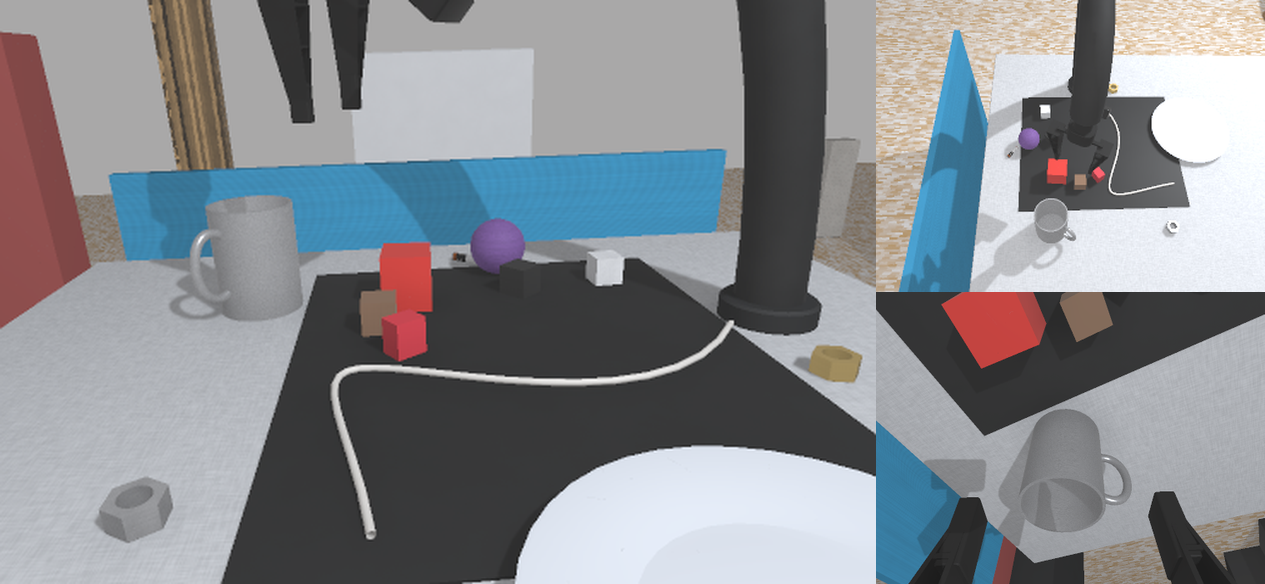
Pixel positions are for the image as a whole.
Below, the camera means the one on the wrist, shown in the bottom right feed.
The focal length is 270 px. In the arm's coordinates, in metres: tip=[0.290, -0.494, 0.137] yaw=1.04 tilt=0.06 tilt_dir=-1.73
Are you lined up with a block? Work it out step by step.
Block: at (998, 316)
Where the gripper would land: (1074, 352)
Error right in the image ≈ -0.057 m
Error up in the image ≈ 0.048 m
Image right, in the arm's axes = (cos(yaw), sin(yaw)) = (cos(1.04), sin(1.04)) = (0.506, 0.862)
Image up, in the arm's axes = (-sin(yaw), cos(yaw)) = (-0.862, 0.506)
Move = error right * image right + error up * image up = -0.057 * (0.506, 0.862) + 0.048 * (-0.862, 0.506) = (-0.070, -0.025) m
Goal = tip + move = (0.290, -0.494) + (-0.070, -0.025) = (0.220, -0.519) m
Length of the move = sqrt((-0.070)^2 + (-0.025)^2) = 0.074 m
Lined up (within 0.02 m)? 0.074 >= 0.02, so no
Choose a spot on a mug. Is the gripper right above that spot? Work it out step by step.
Mug: at (1067, 457)
Where the gripper would land: (1074, 352)
Error right in the image ≈ -0.006 m
Error up in the image ≈ -0.069 m
Image right, in the arm's axes = (cos(yaw), sin(yaw)) = (cos(1.04), sin(1.04)) = (0.506, 0.862)
Image up, in the arm's axes = (-sin(yaw), cos(yaw)) = (-0.862, 0.506)
Move = error right * image right + error up * image up = -0.006 * (0.506, 0.862) + (-0.069) * (-0.862, 0.506) = (0.056, -0.040) m
Goal = tip + move = (0.290, -0.494) + (0.056, -0.040) = (0.346, -0.534) m
Length of the move = sqrt(0.056^2 + (-0.040)^2) = 0.069 m
Lined up (within 0.02 m)? 0.069 >= 0.02, so no
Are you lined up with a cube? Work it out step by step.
Cube: at (1086, 310)
Where the gripper would land: (1074, 352)
Error right in the image ≈ 0.010 m
Error up in the image ≈ 0.046 m
Image right, in the arm's axes = (cos(yaw), sin(yaw)) = (cos(1.04), sin(1.04)) = (0.506, 0.862)
Image up, in the arm's axes = (-sin(yaw), cos(yaw)) = (-0.862, 0.506)
Move = error right * image right + error up * image up = 0.010 * (0.506, 0.862) + 0.046 * (-0.862, 0.506) = (-0.035, 0.032) m
Goal = tip + move = (0.290, -0.494) + (-0.035, 0.032) = (0.255, -0.462) m
Length of the move = sqrt((-0.035)^2 + 0.032^2) = 0.047 m
Lined up (within 0.02 m)? 0.047 >= 0.02, so no
